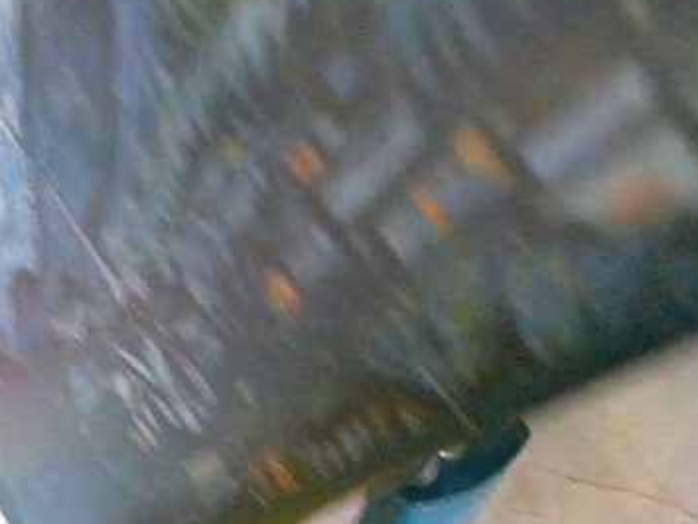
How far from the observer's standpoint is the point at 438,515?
106mm

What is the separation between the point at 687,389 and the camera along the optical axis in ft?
0.386

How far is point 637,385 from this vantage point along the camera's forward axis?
12.3cm

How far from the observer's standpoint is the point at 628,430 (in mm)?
128

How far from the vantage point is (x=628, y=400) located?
0.413 feet
